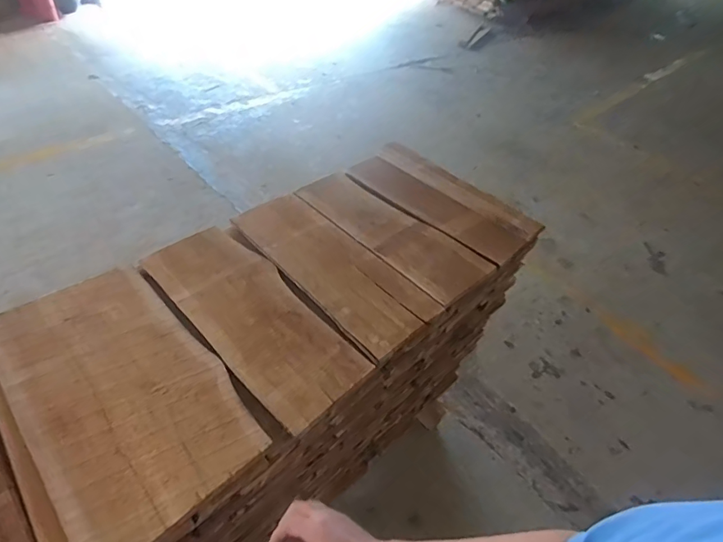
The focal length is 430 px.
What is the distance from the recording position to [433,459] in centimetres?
159.9

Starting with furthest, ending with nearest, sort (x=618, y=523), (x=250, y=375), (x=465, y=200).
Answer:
(x=465, y=200)
(x=250, y=375)
(x=618, y=523)

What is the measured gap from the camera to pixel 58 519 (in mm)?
563

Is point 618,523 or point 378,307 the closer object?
point 618,523

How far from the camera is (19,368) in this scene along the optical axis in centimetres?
70.1

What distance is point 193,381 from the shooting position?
0.73 metres

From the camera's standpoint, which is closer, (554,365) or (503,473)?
(503,473)

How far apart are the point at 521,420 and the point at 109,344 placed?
1.60 m

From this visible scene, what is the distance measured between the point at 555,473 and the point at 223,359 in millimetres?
1474

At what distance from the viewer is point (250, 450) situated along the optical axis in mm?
660

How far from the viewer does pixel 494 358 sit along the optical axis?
1.95m

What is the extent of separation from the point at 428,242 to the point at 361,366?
409 millimetres

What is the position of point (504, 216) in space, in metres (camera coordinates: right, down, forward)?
(0.380, -0.144, 1.170)

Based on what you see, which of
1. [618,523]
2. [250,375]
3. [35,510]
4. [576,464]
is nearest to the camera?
[618,523]

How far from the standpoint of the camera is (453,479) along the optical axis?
1.57m

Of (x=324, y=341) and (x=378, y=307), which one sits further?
(x=378, y=307)

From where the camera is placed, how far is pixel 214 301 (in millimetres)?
877

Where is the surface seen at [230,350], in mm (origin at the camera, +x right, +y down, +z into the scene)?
(-245, 148, 792)

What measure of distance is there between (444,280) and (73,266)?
74.43 inches

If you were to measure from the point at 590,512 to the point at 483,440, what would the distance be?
0.42 metres

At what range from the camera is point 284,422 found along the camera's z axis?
70.7 centimetres

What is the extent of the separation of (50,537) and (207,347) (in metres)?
0.34

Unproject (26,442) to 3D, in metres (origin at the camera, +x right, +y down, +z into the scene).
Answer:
(-0.499, 0.256, 0.617)
